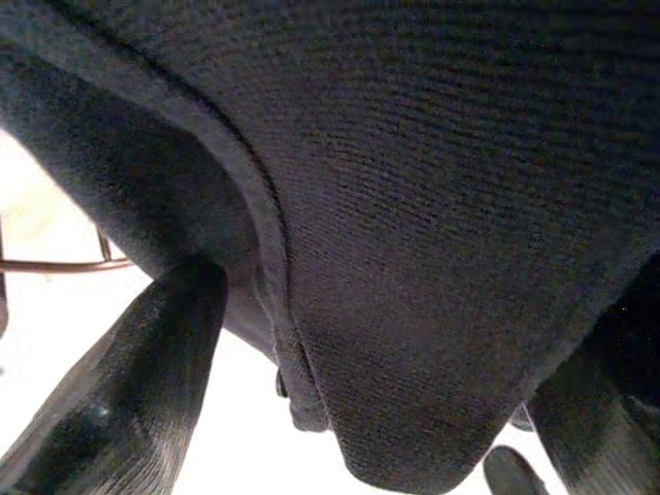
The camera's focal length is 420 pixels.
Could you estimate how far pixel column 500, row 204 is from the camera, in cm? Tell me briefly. In camera coordinates, pixel column 500, row 204 has a depth of 5 centimetres.
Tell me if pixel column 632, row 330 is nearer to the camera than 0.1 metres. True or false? true
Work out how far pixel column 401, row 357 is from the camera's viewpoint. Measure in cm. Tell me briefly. The camera sees pixel column 401, row 357 at a depth of 8 centimetres.
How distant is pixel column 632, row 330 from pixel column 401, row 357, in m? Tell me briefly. The Euclidean distance from pixel column 401, row 357 to pixel column 632, row 330 measures 0.04 metres.
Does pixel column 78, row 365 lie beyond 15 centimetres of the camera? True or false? false
